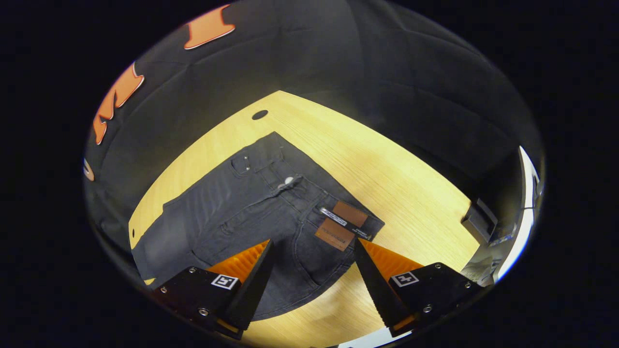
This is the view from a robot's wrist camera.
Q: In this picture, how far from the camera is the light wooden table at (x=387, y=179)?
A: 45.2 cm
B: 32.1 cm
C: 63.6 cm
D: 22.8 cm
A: D
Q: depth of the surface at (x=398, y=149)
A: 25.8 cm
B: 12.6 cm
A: A
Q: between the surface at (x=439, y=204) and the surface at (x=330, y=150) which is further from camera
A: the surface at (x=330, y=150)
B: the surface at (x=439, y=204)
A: A
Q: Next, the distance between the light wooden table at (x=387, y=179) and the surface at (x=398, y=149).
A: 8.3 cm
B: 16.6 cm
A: A
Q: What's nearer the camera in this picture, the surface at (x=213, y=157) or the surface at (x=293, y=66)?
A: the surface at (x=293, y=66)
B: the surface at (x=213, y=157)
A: B
